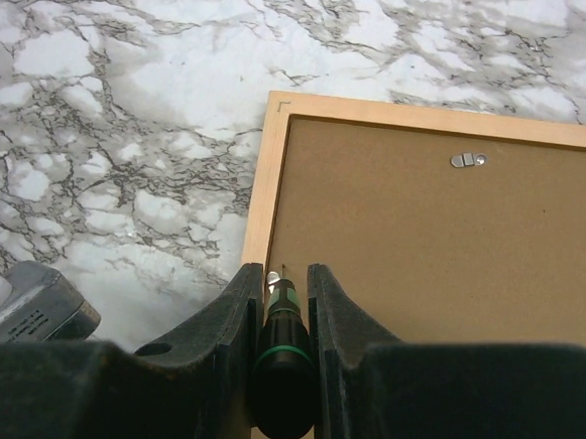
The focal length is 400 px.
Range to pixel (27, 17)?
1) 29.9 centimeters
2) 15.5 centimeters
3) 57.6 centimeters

1) 29.9 centimeters

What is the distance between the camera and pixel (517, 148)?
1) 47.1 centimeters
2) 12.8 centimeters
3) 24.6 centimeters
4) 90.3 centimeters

3) 24.6 centimeters

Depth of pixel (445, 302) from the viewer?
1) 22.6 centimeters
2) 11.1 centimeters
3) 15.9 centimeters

1) 22.6 centimeters

